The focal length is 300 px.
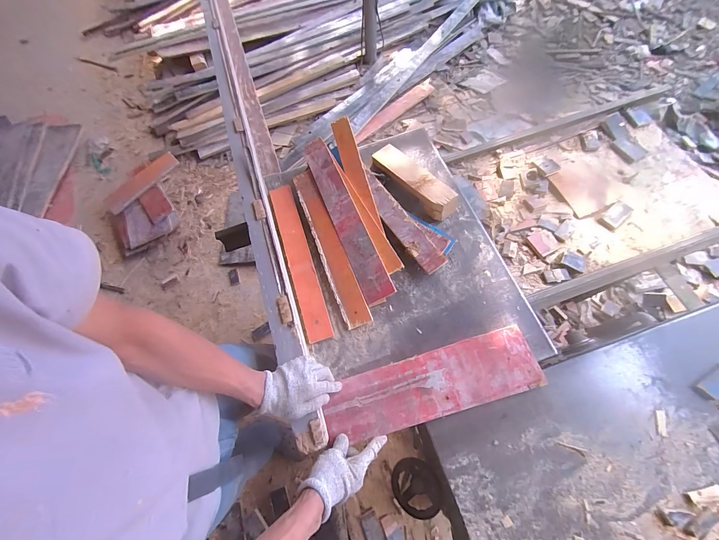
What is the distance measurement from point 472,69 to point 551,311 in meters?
1.89

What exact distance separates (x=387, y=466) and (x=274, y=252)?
39.10 inches

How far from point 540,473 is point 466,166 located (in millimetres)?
797

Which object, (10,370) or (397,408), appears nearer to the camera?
(10,370)

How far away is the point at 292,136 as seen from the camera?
1.91 m

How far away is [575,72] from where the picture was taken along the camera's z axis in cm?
211.7

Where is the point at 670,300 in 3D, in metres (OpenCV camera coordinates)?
(1.183, 0.116, 1.153)

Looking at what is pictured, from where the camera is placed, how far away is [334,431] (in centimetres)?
60.8

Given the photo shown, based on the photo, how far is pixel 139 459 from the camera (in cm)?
27.9

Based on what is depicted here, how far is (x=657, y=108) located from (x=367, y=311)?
2.23 m

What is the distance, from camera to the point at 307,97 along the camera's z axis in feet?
6.67

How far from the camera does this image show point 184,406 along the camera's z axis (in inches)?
17.03

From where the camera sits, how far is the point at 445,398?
0.62m

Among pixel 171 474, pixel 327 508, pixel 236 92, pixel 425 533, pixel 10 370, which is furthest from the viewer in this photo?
pixel 425 533

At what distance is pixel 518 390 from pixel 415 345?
0.718ft

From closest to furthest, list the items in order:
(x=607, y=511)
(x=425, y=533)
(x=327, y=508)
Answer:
(x=327, y=508) → (x=607, y=511) → (x=425, y=533)

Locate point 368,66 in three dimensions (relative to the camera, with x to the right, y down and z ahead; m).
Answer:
(0.060, -1.354, 2.021)

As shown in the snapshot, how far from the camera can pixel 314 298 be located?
72.6 cm

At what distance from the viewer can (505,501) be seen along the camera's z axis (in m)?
0.56

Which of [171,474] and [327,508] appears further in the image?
[327,508]

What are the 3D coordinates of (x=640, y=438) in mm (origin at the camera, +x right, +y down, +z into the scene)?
(536, 321, 577)

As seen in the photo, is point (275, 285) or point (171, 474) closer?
point (171, 474)

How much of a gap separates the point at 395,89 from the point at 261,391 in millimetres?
2006
